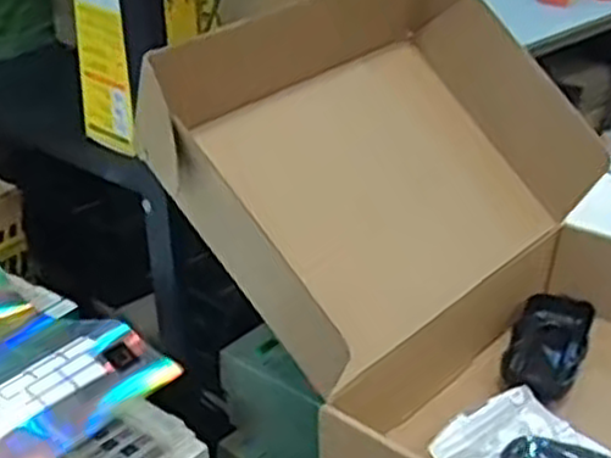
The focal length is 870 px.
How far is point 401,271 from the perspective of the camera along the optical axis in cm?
70.8

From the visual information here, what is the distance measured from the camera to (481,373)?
69.9 centimetres

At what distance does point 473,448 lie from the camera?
565mm

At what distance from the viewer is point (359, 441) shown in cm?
50.9

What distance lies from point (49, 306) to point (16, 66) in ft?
1.16

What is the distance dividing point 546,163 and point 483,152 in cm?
5.1

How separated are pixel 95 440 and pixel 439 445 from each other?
0.881 ft

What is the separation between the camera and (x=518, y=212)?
0.74 m

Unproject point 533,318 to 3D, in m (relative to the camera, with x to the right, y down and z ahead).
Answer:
(0.185, 0.074, 0.718)

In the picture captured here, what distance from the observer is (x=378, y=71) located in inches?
29.52

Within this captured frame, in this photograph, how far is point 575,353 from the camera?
0.66 m

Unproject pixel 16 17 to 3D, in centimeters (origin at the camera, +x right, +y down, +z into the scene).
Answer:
(-31.4, -22.8, 95.0)

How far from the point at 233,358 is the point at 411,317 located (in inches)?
5.78

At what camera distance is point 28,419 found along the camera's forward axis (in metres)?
0.54

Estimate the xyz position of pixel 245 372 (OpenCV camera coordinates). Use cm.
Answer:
(-4.8, 11.5, 68.5)

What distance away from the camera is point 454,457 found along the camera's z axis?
1.828ft

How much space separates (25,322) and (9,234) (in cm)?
13.4
